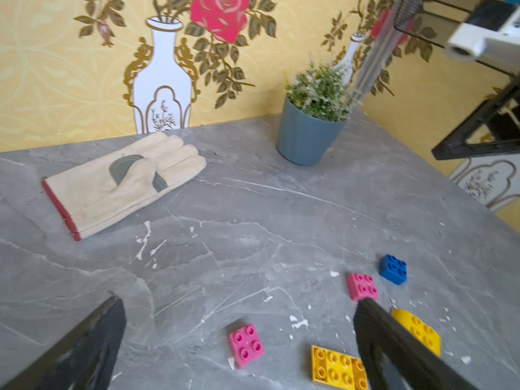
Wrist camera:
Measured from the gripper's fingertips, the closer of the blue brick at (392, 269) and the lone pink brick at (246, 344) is the lone pink brick.
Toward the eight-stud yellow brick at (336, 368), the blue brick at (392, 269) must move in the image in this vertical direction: down.
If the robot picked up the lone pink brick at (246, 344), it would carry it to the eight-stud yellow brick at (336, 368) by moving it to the right in the frame.
